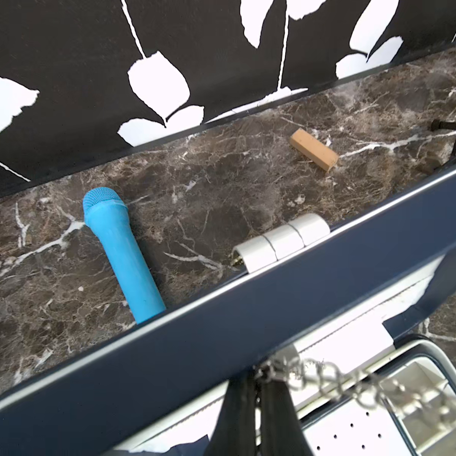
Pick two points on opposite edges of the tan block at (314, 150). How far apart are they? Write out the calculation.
True span ≈ 7.7 cm
Edge pixels: (292, 133), (334, 165)
Apparent span = √((334 - 292)² + (165 - 133)²) = 53 px
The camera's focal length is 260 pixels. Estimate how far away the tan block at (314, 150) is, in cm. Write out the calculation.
Depth = focal length · true span / apparent span = 260 · 7.7 / 53 = 37.8 cm
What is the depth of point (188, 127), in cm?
43.2
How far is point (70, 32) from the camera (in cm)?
27.5
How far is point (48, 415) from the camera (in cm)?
7.0
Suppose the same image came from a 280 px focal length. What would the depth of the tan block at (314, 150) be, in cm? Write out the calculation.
Depth = focal length · true span / apparent span = 280 · 7.7 / 53 = 40.7 cm
